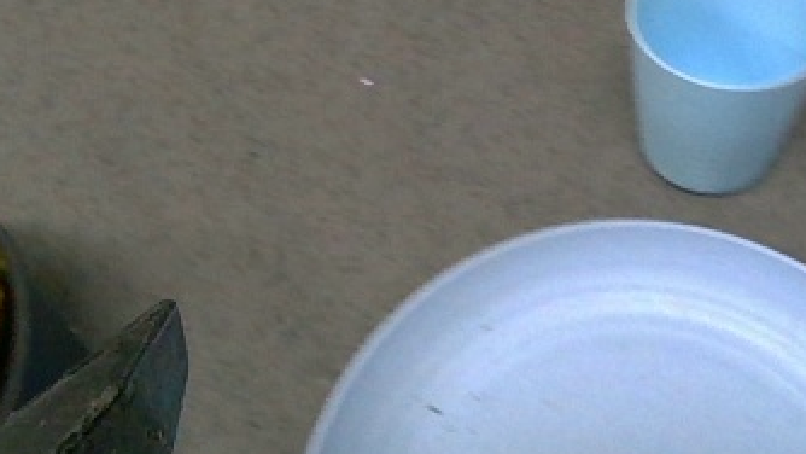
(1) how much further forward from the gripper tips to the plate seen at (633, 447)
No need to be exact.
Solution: 0.16m more.
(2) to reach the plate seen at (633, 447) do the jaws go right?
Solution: yes
